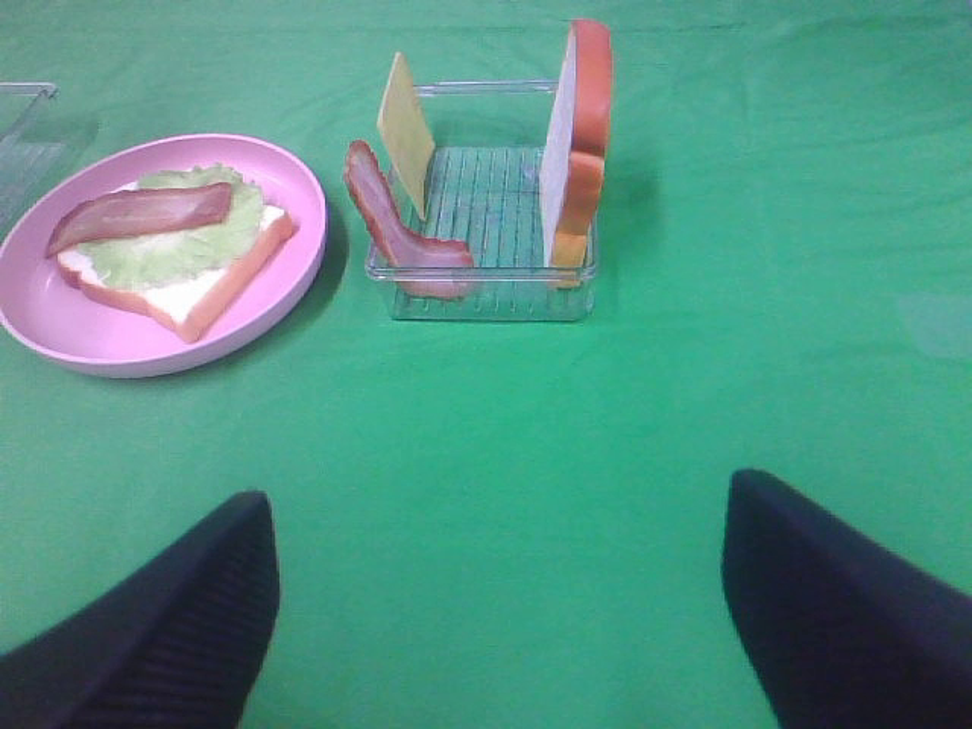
1. Is it a move to the right to line the TCP up with the plate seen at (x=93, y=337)? Answer in JSON.
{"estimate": false}
2. With 8 inches more along my pointing direction, would I still be short of the plate? Answer in JSON.
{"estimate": true}
